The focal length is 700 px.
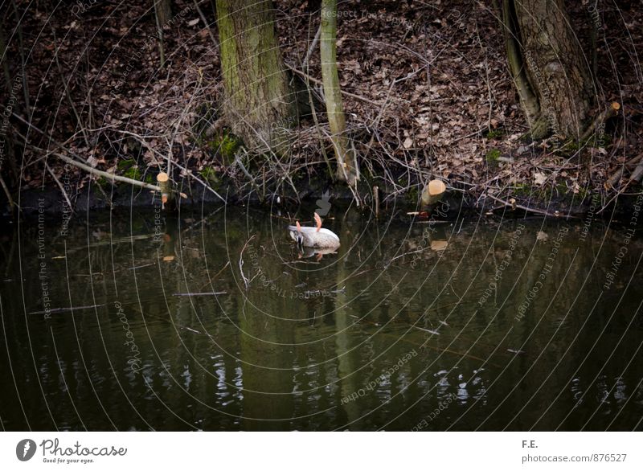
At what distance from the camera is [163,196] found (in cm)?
1090

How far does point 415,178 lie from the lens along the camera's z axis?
36.1 ft

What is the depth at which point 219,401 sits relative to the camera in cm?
507

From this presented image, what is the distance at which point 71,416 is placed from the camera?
4879 mm

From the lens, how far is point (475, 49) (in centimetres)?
1247

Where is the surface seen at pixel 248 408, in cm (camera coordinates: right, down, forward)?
(-51, 122, 498)

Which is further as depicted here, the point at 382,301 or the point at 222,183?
the point at 222,183

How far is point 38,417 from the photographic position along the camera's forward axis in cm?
488

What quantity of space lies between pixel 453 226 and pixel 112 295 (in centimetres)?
482

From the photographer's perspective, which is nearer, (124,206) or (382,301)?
(382,301)

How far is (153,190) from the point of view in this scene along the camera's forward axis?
11422 millimetres

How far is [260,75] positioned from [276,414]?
762 cm

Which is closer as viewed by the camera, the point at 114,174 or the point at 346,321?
the point at 346,321

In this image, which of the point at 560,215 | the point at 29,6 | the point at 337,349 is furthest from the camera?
the point at 29,6

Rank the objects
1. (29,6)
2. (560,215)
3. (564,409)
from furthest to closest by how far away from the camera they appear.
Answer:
(29,6) → (560,215) → (564,409)

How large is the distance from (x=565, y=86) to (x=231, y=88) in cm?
525

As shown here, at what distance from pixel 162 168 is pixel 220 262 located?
3.65 m

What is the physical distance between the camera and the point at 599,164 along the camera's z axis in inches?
407

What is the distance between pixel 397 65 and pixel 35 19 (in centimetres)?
698

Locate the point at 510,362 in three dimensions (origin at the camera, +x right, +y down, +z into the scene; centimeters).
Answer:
(148, 99, 550)

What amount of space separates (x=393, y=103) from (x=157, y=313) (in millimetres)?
6344

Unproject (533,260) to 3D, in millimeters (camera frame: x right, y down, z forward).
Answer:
(2450, 293, 8148)

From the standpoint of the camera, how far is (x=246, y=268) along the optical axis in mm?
8188
